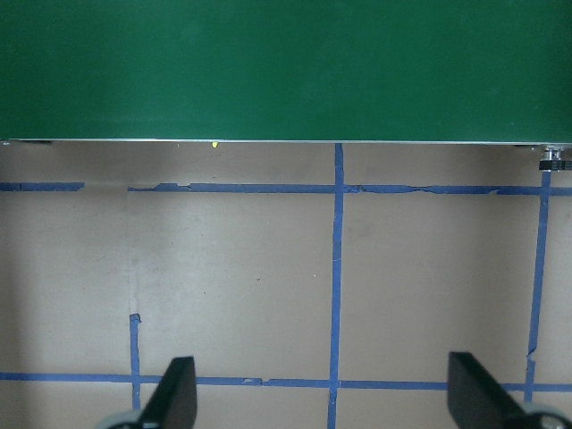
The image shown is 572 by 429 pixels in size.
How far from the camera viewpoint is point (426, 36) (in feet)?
1.292

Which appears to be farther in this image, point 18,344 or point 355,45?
point 18,344

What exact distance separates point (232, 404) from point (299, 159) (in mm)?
316

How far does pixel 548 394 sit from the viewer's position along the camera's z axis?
50.7 cm

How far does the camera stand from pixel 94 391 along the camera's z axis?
0.521m

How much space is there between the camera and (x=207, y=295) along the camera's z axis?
1.653ft

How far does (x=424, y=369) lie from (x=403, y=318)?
7.0 cm

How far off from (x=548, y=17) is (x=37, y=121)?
1.668 ft

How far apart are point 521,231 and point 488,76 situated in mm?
195

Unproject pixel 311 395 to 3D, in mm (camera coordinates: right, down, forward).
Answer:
(27, 226, 514)

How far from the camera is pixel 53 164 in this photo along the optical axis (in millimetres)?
492

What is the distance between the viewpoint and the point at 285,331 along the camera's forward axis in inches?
19.93

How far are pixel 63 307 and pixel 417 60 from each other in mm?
494

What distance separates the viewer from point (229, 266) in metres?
0.499

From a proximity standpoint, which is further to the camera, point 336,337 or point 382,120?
point 336,337

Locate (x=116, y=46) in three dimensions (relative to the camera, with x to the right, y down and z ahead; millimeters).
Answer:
(-167, -162, 398)

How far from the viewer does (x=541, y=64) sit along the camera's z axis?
15.63 inches

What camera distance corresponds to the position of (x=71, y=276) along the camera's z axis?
0.506 metres

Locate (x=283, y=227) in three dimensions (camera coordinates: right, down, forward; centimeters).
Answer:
(-0.7, 1.6, 49.3)

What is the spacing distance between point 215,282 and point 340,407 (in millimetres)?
219
